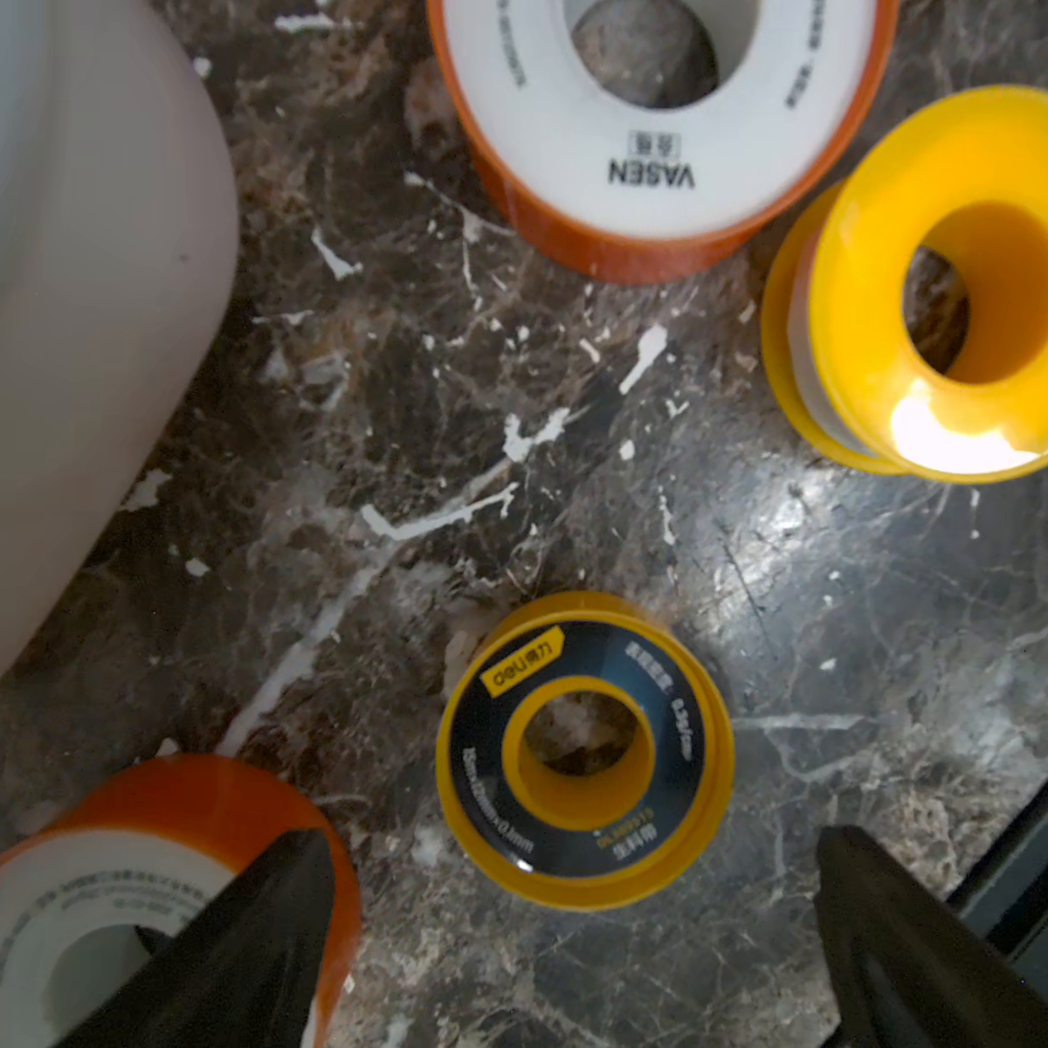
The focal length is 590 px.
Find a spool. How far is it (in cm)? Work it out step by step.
Location: (637, 194)
Endpoints: (470, 141), (849, 141)
Size in pixels = 849 − 470 = 379 px
Physical size ≈ 6.0 cm
Depth = focal length × physical size / size in pixels = 590 × 6.0 / 379 = 9.3 cm
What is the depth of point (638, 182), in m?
0.094
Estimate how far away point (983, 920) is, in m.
0.137
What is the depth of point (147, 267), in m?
0.082
